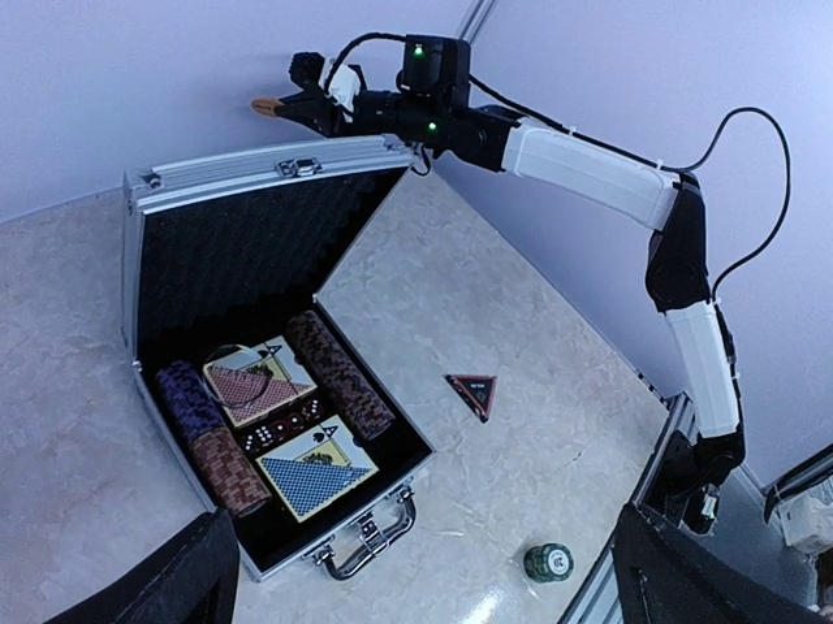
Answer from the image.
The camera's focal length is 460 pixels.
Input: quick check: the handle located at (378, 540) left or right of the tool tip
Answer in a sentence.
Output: Aligning the TCP with the handle located at (378, 540) requires a shift to the left.
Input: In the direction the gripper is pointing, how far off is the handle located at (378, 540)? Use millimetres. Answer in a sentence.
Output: Along the gripper's pointing direction, the handle located at (378, 540) lies ahead of the fingertips by 175mm.
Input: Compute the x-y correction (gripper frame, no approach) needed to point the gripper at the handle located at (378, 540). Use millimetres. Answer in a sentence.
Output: The sideways and vertical offset from the gripper's axis to the handle located at (378, 540) is 34mm left and 245mm down.
